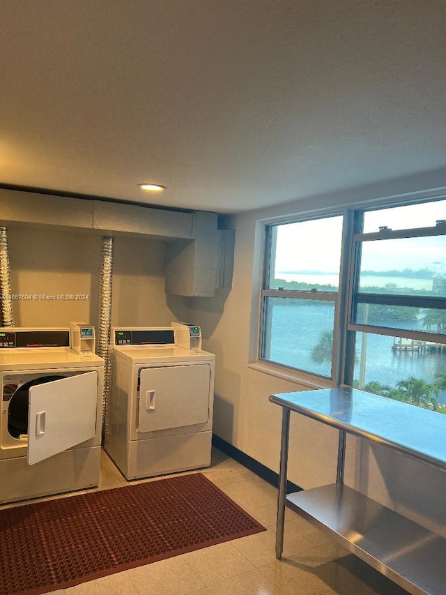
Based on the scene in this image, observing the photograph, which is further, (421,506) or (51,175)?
(51,175)

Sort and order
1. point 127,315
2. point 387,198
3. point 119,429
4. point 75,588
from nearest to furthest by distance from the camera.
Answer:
point 75,588, point 387,198, point 119,429, point 127,315

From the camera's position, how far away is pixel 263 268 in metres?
3.78

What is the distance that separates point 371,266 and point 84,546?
2.38m

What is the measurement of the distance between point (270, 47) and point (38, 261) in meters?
3.20

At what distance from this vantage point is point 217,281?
13.3 feet

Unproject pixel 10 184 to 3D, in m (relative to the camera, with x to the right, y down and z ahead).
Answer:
(-1.53, -0.81, 3.21)

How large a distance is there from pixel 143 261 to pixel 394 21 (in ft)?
11.5

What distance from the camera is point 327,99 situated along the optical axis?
1.48m

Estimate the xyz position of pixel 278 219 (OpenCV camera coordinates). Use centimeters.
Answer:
(45, -63, 359)

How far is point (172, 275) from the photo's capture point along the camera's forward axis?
4.26m

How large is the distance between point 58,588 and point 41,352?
1702mm

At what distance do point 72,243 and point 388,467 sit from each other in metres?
3.06

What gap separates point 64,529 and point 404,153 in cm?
279

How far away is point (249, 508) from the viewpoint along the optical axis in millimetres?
3051

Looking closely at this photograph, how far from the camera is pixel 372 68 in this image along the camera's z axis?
1256 mm

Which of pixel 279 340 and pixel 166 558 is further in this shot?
pixel 279 340

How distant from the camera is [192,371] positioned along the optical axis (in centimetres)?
353

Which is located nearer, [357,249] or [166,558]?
[166,558]

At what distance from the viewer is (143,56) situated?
4.08 ft

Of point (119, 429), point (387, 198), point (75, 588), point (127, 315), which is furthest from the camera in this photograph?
point (127, 315)

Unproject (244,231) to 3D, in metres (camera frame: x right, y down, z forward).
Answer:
(0.19, -0.58, 3.89)

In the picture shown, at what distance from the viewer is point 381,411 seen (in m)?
2.28
